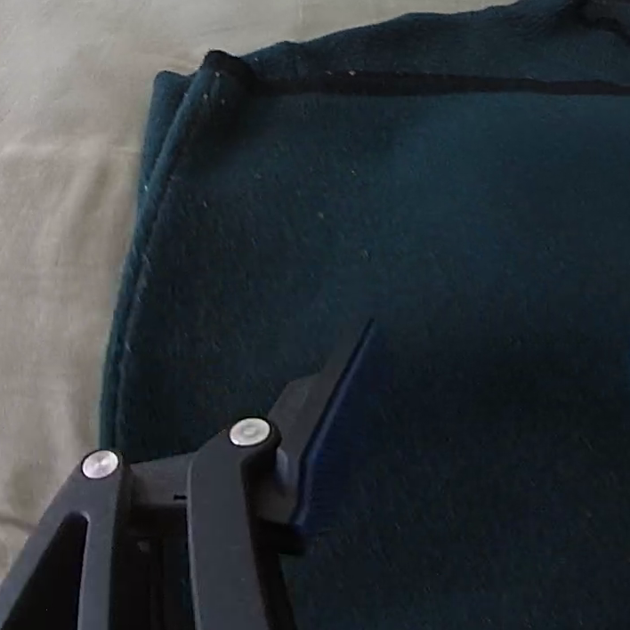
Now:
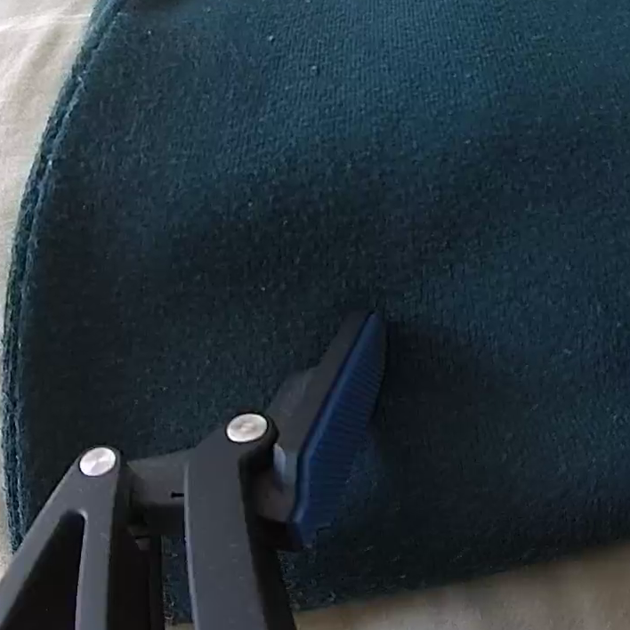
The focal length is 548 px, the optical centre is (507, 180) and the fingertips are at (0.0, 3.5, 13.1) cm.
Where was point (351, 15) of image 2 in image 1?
[395, 194]
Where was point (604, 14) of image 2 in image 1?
[629, 204]
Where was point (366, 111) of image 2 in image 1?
[416, 303]
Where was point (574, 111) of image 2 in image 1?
[600, 313]
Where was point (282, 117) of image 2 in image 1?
[339, 305]
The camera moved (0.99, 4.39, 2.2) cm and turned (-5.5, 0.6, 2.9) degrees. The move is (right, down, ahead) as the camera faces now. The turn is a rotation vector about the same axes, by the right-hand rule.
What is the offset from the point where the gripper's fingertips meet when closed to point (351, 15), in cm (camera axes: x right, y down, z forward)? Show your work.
Same point in image 1: (395, 194)
Lens distortion: too large to triangulate
Depth by eye ~ 16.9 cm
Right of the camera ~ -5.1 cm
Down from the camera ~ -5.4 cm
Offset = (right, down, depth) - fingertips = (-5.1, -5.4, 16.9) - (0.0, 3.5, 13.1) = (-5.1, -8.9, 3.8) cm
Between the fingers? no
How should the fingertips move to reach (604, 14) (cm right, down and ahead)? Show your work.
Same point in image 1: (629, 204)
Lens distortion: small
Without the rotation = (629, 204) rotated by (5.5, -0.6, -2.9) degrees = (623, 145)
Disparity in y = 145 - 14 = 131 px
Pixels from centre = 145 - 180 = -35 px
Depth = (focal length * move down - pixels from centre * move ahead) / disparity = (548 * 4.39 - (-35) * 2.2) / 131 = (2405.72 - (-77)) / 131 = 2482.72 / 131 = 19.0 cm
Right of the camera ~ 3.5 cm
Down from the camera ~ -6.0 cm
Offset = (right, down, depth) - fingertips = (3.5, -6.0, 19.0) - (0.0, 3.5, 13.1) = (3.5, -9.5, 5.9) cm
Between the fingers? no
